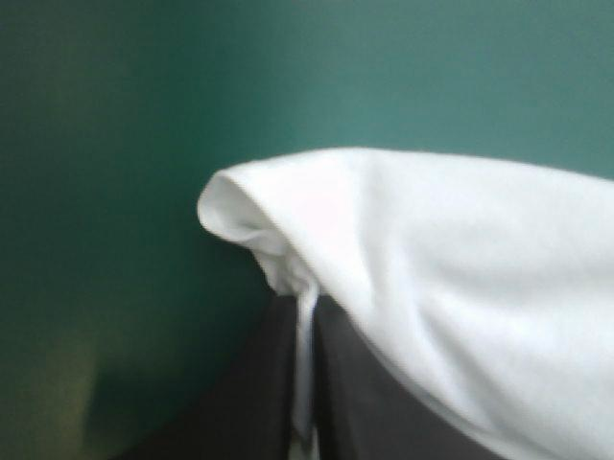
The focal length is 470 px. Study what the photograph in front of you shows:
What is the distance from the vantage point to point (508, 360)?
3.97 inches

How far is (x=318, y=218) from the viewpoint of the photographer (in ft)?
0.352

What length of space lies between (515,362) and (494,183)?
39mm

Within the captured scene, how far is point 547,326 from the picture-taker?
10.2cm

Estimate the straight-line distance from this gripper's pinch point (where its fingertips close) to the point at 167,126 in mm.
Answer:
63

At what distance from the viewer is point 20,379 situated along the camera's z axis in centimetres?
11.3

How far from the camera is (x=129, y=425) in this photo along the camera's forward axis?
113 millimetres

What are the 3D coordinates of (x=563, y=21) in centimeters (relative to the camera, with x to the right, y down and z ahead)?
(7.0, -5.0, 12.8)

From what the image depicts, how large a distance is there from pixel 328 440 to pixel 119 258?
0.067 m

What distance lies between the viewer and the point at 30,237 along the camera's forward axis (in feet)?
0.384

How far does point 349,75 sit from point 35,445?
118 mm

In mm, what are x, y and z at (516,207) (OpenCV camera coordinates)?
(47, 0, 106)

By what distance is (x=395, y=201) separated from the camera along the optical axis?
0.107 m

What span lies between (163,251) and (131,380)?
3.1 centimetres

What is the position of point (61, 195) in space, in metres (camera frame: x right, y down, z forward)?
(-0.060, -0.003, 0.118)

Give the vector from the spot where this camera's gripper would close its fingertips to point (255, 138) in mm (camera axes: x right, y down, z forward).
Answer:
(-14, -49, 2)

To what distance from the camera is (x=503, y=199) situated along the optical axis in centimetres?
10.7

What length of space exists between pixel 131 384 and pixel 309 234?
56 mm

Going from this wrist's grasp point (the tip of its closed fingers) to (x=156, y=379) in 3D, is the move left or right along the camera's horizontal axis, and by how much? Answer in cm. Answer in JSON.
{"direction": "left", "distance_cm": 3.6}

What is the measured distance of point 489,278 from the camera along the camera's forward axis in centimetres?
10.4

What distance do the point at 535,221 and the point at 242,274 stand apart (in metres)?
0.069
